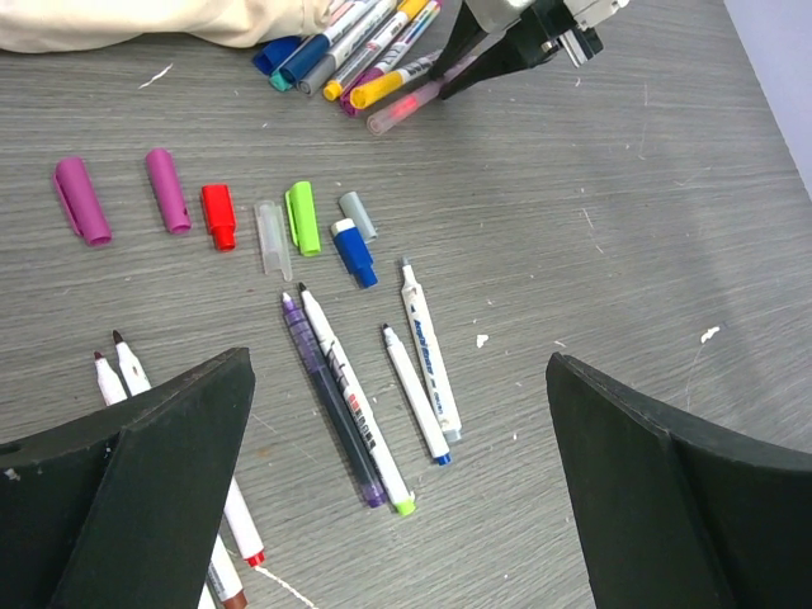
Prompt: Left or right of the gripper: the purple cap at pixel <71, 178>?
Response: left

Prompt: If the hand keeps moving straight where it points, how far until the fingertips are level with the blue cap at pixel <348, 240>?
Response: 0.126 m

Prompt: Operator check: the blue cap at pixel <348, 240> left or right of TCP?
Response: left

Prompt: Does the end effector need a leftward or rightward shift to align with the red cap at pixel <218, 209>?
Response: left

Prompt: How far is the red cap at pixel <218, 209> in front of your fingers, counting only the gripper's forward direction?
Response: 0.117 m

